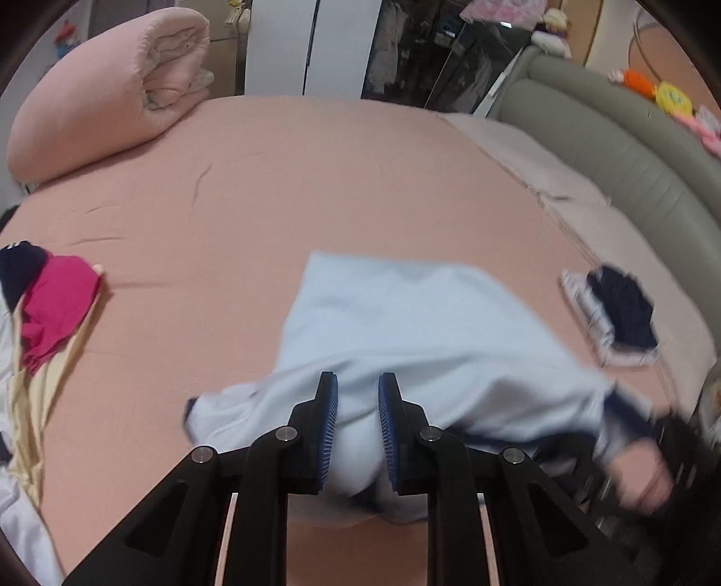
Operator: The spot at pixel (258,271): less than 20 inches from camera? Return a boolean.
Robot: True
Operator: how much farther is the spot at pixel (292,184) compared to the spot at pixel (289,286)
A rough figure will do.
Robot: The additional distance from the camera to the spot at pixel (292,184), beyond the spot at pixel (289,286), is 5 inches.
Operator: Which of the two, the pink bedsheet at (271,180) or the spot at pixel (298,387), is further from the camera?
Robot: Comparing how far the pink bedsheet at (271,180) and the spot at pixel (298,387) are from the camera, the farther is the pink bedsheet at (271,180).
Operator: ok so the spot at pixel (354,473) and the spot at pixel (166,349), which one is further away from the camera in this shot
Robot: In this photo, of the spot at pixel (354,473) and the spot at pixel (166,349), the more distant one is the spot at pixel (166,349).
